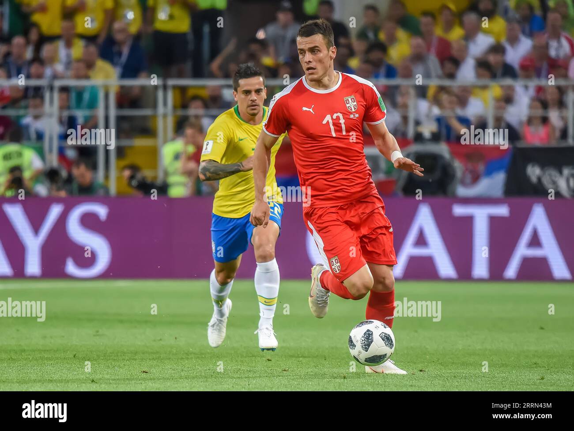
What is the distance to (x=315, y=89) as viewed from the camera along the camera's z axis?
791cm

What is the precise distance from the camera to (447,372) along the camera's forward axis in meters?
7.68

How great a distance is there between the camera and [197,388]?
676 cm

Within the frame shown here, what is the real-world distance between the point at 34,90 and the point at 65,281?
12.4 ft

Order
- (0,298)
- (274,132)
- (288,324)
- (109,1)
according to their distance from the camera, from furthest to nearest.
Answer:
(109,1), (0,298), (288,324), (274,132)

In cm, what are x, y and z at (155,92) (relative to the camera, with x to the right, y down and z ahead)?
(-247, -230, 1848)

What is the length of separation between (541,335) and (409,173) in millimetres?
6223

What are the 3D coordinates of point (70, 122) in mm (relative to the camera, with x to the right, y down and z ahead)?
(-3754, -1607, 17141)

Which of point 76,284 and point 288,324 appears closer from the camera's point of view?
point 288,324

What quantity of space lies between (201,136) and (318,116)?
353 inches

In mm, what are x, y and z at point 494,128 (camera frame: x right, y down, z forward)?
(3538, -1488, 16844)

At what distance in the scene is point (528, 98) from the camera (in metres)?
17.3

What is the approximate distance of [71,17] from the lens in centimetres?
1916

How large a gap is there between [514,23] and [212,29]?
5.66 metres

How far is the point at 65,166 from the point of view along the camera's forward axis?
17.2 metres

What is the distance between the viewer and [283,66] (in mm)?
17438

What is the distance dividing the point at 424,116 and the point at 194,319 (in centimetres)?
673

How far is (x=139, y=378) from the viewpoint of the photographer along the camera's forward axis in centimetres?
731

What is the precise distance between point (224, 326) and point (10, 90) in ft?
32.2

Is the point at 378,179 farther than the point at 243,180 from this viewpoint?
Yes

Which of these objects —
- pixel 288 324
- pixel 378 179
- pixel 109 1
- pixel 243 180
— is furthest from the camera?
pixel 109 1
